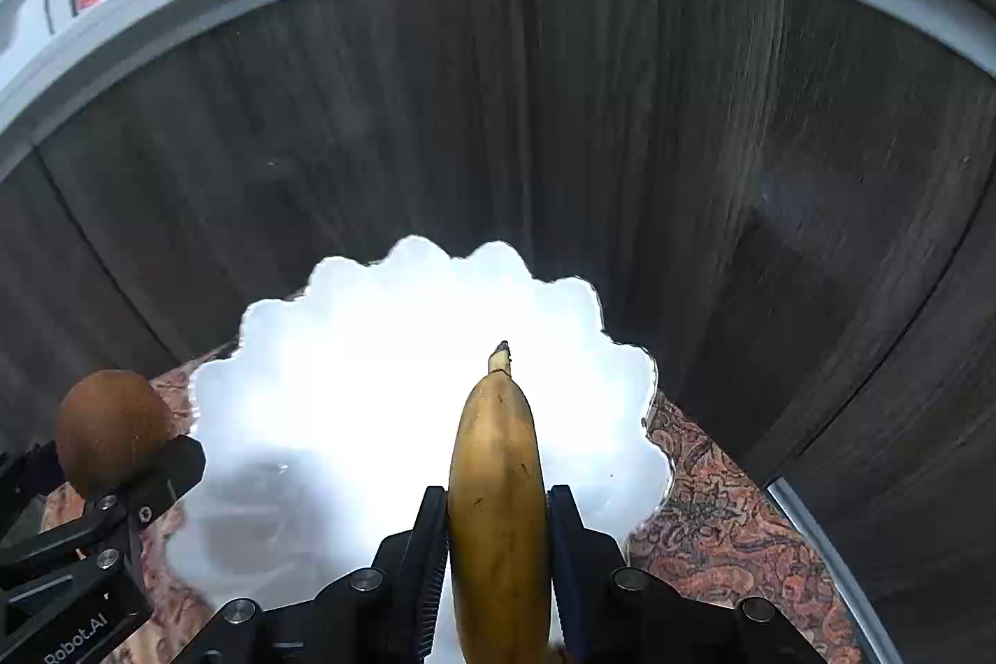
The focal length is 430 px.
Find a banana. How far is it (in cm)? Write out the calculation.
Location: (495, 488)
Edge pixels: (449, 523), (544, 517)
Apparent size = √((544 − 449)² + (523 − 517)²) = 95 px
Actual size ≈ 2.4 cm
Depth = focal length × actual size / apparent size = 430 × 2.4 / 95 = 10.9 cm
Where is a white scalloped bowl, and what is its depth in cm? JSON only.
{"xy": [324, 428], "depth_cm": 27.6}
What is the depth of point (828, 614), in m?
0.17
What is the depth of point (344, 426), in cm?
27.6
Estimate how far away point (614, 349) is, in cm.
23.0
